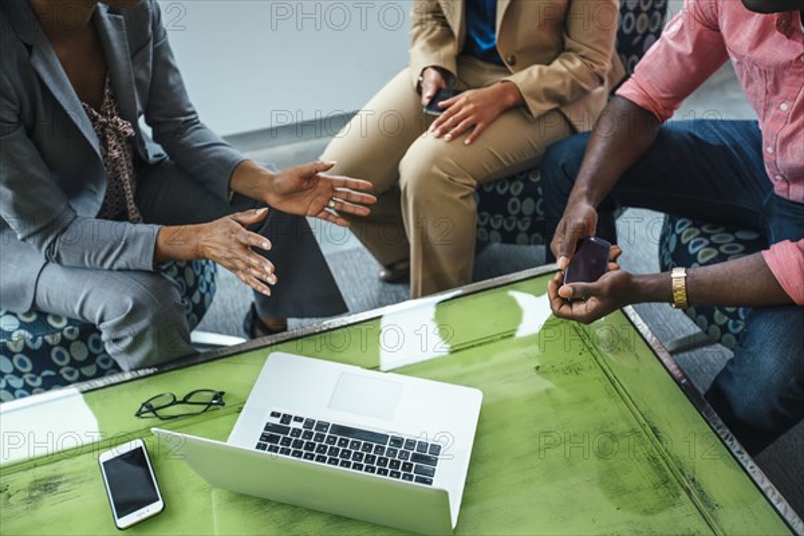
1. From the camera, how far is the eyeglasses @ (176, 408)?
Maybe 173.4 cm.
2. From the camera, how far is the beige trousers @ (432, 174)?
Maybe 215.1 cm.
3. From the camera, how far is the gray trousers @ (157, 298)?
Maybe 193.8 cm.
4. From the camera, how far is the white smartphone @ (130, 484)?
Maybe 162.0 cm.
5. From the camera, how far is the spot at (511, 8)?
Maybe 214.1 cm.
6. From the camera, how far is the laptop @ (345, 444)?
Maybe 165.5 cm.
